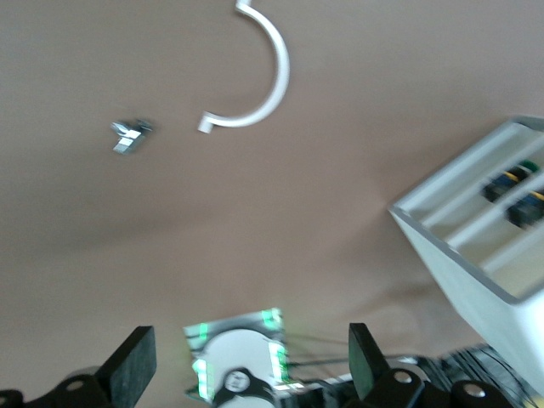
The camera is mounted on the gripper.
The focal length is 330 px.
pixel 423,315 depth	75.9 cm
pixel 14,304 range from camera	56.5 cm
pixel 335,24 camera range	46.9 cm
